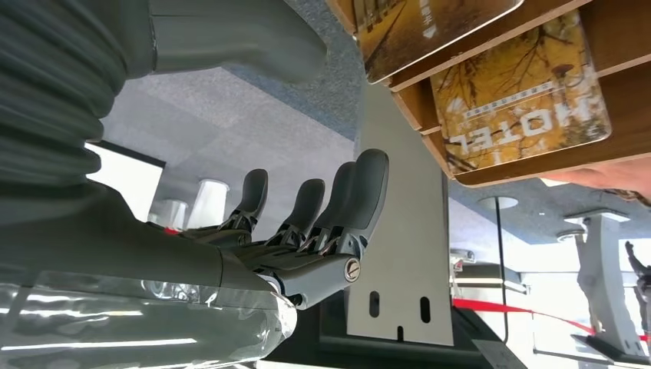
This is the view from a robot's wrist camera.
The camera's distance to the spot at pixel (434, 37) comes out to 10 centimetres.
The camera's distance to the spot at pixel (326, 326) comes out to 60 centimetres.
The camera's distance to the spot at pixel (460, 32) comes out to 10 centimetres.
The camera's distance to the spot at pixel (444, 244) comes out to 74 centimetres.
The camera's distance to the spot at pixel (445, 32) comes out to 10 centimetres.
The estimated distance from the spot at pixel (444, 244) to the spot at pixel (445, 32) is 70 centimetres.
